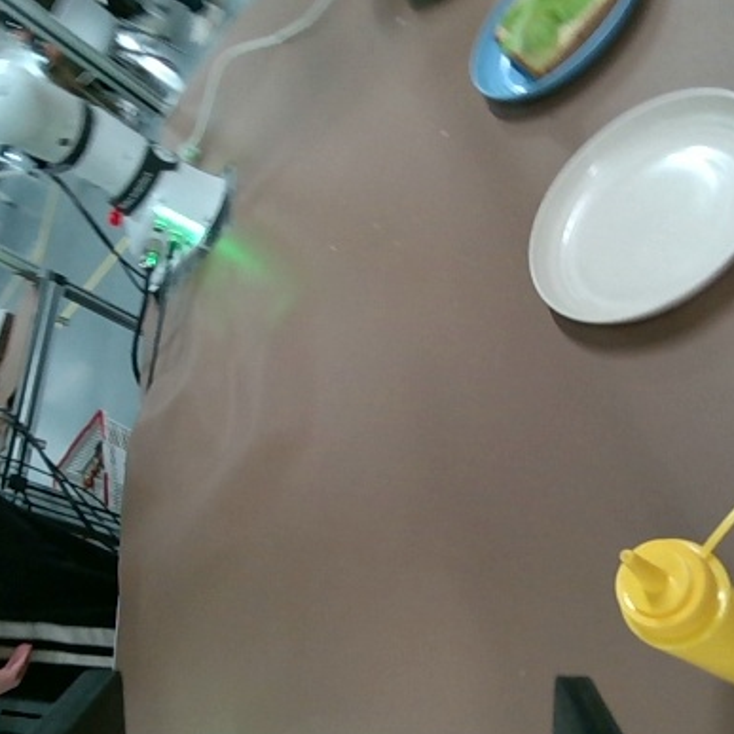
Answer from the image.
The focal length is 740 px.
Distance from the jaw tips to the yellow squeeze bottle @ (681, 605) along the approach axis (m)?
0.119 meters
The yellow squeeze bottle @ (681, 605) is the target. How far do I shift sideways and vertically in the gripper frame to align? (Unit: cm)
12.5 centimeters right; 2.6 centimeters down
